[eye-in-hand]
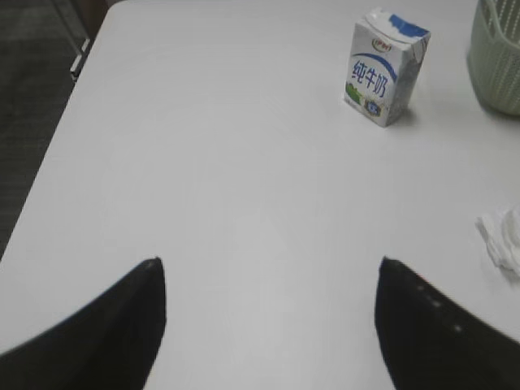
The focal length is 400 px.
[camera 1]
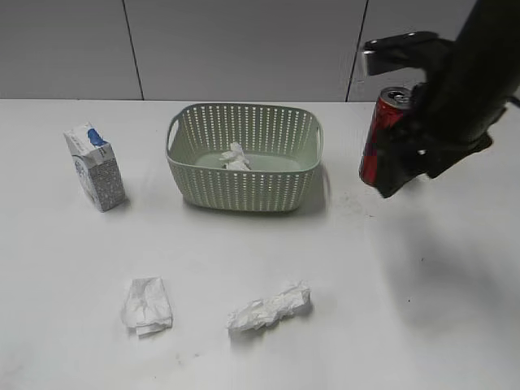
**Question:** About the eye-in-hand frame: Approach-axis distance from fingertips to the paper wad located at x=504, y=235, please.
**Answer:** Estimated 22.9cm.

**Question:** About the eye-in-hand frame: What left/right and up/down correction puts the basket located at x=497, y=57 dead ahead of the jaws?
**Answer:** 23.3cm right and 5.0cm up should do it.

